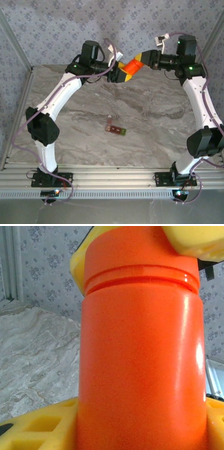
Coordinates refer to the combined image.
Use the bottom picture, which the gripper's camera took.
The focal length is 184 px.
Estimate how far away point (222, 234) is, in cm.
6.1
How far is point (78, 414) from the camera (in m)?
0.07
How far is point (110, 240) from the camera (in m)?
0.06
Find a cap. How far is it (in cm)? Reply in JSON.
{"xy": [136, 253], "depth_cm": 5.9}
